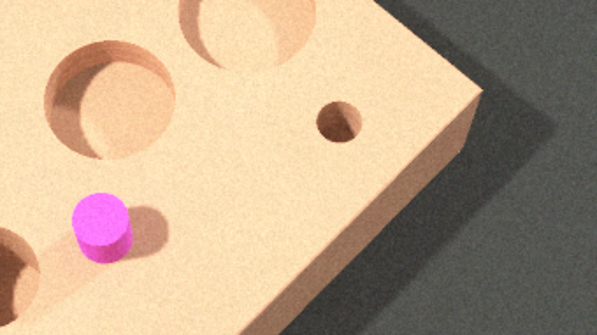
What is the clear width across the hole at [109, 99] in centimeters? Roughly 3.3 centimetres
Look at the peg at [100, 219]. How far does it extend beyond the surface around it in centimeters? Roughly 1.3 centimetres
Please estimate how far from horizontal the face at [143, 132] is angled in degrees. Roughly 0 deg
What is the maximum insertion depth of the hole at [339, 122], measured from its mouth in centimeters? Roughly 1.6 centimetres
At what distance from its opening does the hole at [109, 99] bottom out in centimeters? Roughly 1.2 centimetres
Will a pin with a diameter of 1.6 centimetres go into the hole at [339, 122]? No
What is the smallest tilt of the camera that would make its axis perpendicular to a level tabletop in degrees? Roughly 23 deg
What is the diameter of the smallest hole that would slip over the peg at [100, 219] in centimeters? Roughly 1.3 centimetres
